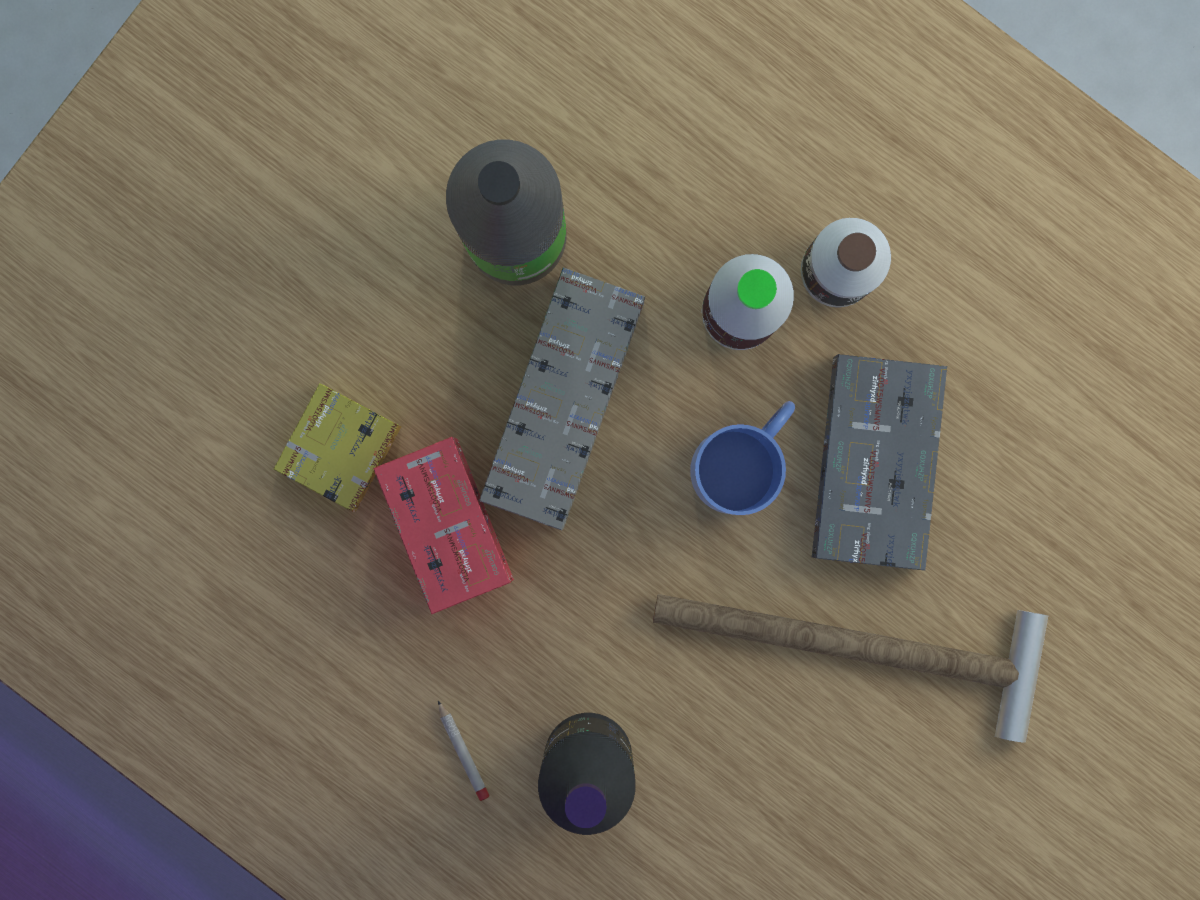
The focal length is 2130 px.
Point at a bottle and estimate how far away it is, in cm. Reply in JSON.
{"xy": [845, 262], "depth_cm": 170.3}
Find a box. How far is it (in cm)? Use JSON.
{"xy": [879, 462], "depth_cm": 180.1}
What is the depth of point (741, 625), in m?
1.812
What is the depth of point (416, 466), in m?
1.768
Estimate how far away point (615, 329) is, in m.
1.768
